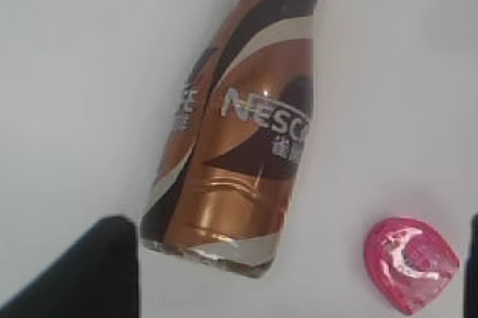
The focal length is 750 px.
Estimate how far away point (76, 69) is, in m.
0.349
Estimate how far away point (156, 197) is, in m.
0.303
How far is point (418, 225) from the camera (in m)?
0.349
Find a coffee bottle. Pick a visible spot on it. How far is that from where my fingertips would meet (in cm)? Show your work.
Where the fingertips would meet: at (304, 268), depth ≈ 12.0 cm
Coffee bottle: at (245, 134), depth ≈ 30.0 cm
Forward = object depth − fingertip depth = 30.0 − 12.0 = 18.0 cm
Right of the fingertips ≈ -2.0 cm
Down from the fingertips ≈ -0.6 cm
Total distance = √(forward² + right² + down²) = √(18.0² + (-2.0)² + (-0.6)²) = 18.1 cm
